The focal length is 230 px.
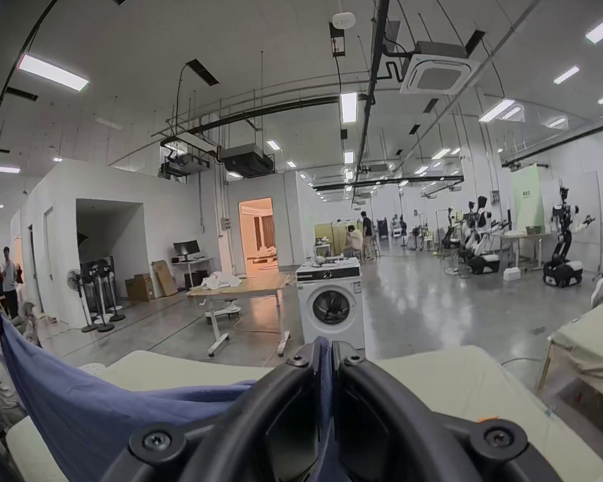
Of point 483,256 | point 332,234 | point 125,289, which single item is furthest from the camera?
point 332,234

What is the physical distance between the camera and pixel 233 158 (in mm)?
5973

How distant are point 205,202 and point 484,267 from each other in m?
7.523

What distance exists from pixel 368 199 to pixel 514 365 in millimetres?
7534

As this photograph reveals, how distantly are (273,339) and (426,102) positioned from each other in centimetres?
843.6

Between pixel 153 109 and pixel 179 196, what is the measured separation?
2.921 meters

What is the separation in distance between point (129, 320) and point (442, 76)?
6.565 metres

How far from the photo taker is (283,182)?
23.724 ft

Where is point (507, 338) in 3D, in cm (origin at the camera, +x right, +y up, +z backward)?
(196.2, -95.9, -154.1)

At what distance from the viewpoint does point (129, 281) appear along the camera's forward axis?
4.923m

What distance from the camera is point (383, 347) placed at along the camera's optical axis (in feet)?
6.854

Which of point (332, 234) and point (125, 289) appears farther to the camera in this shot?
point (332, 234)

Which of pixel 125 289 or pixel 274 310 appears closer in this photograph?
pixel 274 310

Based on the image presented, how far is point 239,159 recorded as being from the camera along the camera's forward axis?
19.670 feet

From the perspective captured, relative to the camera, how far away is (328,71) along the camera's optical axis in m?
5.114

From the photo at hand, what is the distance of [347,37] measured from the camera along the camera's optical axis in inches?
151.84

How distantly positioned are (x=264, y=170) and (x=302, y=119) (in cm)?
265.1

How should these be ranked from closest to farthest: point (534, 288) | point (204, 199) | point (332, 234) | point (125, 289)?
point (534, 288) → point (125, 289) → point (204, 199) → point (332, 234)

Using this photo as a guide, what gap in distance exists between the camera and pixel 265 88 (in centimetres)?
542.6

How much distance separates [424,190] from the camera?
7.633m

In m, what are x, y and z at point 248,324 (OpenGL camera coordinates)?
(-0.776, -1.189, -3.203)

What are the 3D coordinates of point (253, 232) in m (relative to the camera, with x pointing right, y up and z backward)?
(-1.589, 0.267, -7.726)

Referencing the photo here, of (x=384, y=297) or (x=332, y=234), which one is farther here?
(x=332, y=234)
